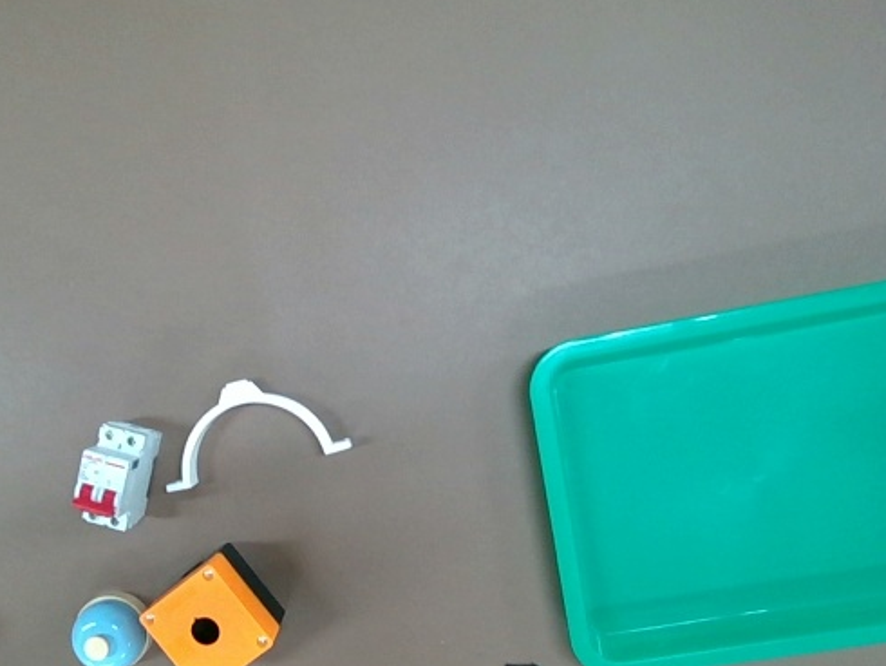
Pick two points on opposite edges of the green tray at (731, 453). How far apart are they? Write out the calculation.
Physical size ~ 26.1 cm
Edges: (720, 313), (769, 657)
Size in pixels = sqrt((769 - 720)**2 + (657 - 313)**2) = 347 px
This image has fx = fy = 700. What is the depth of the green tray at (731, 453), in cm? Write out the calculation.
Depth = focal length * physical size / size in pixels = 700 * 26.1 / 347 = 52.7 cm
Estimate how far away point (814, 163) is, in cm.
50.5
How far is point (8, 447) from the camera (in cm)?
58.5
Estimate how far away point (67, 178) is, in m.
0.553
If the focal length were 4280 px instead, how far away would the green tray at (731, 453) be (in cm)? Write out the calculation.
Depth = focal length * physical size / size in pixels = 4280 * 26.1 / 347 = 321.9 cm
